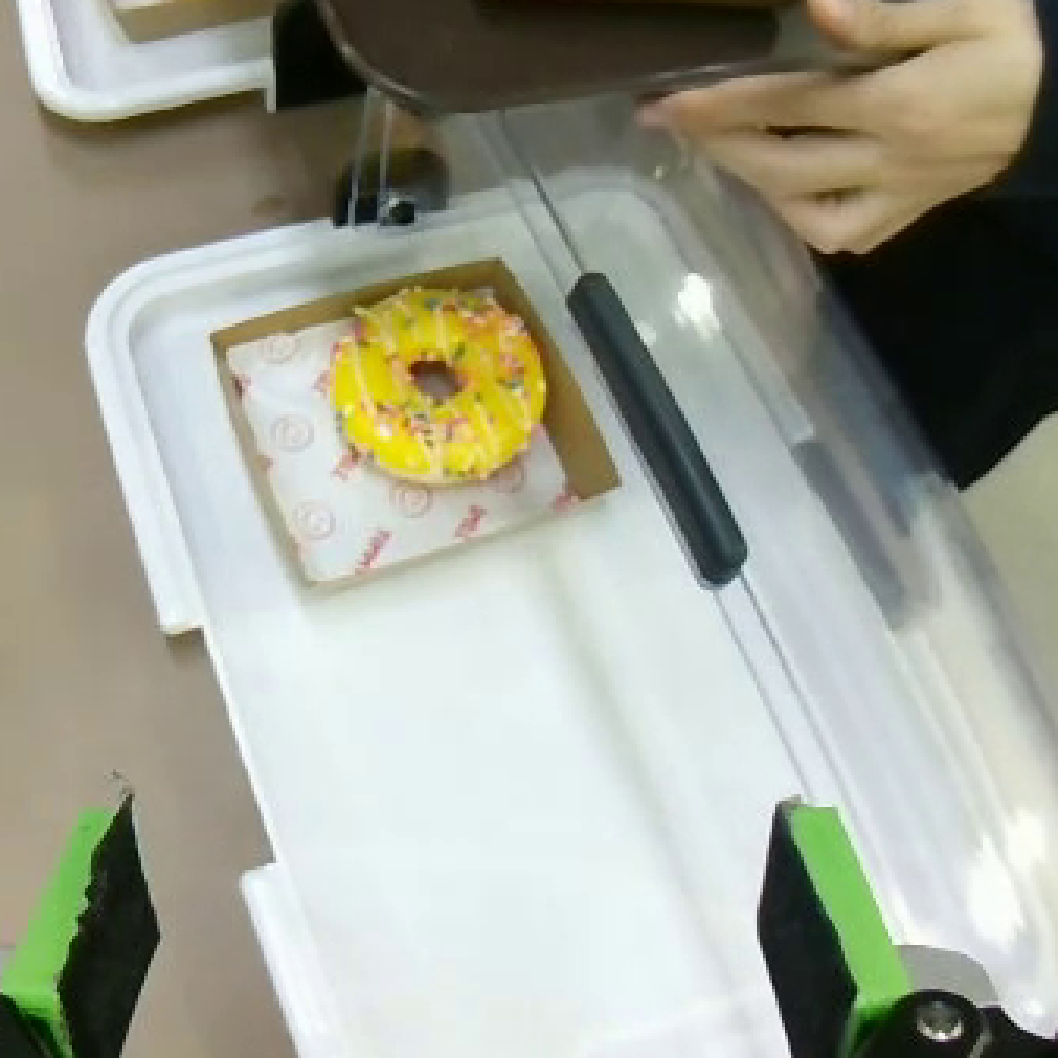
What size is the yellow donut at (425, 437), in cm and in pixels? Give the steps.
Physical size ~ 9.3 cm
Edge pixels: (331, 386), (544, 386)
Size in pixels = 544 - 331 = 213 px
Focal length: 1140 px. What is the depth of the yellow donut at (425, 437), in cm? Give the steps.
Distance from the camera = focal length * physical size / size in pixels = 1140 * 9.3 / 213 = 49.8 cm
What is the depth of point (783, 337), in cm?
34.8
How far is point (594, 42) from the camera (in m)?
0.34
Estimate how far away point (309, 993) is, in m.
0.38
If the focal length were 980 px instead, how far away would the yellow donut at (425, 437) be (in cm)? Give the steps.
Distance from the camera = focal length * physical size / size in pixels = 980 * 9.3 / 213 = 42.8 cm
